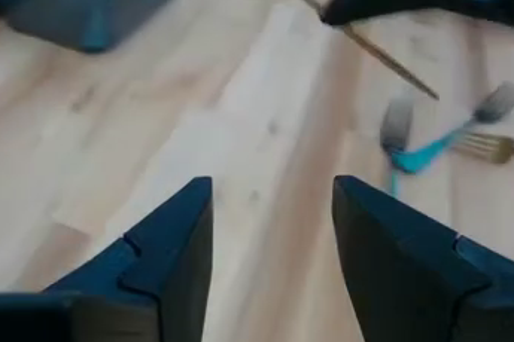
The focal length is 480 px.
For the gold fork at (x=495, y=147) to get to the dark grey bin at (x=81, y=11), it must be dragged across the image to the left.
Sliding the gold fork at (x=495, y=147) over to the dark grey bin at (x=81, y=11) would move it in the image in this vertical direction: up.
